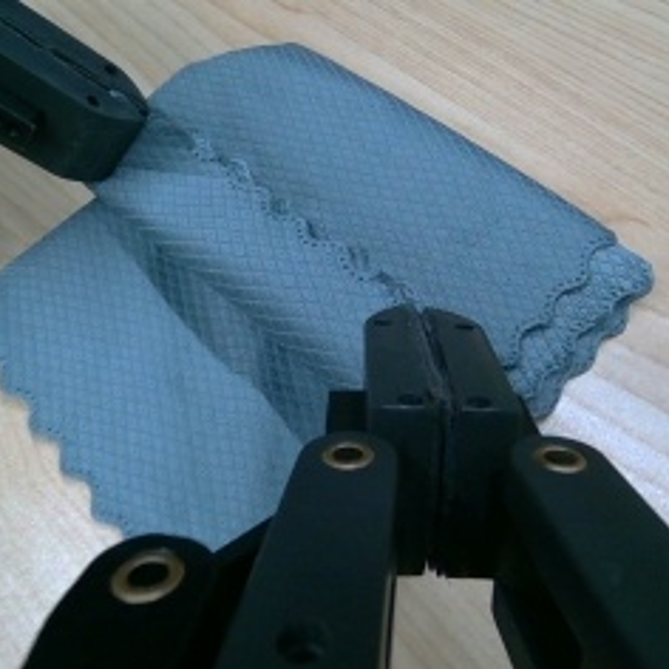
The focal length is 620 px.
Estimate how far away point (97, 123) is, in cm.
13.3
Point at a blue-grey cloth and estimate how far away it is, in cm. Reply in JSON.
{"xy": [299, 208], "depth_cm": 15.3}
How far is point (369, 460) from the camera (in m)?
0.071
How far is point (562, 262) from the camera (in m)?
0.147
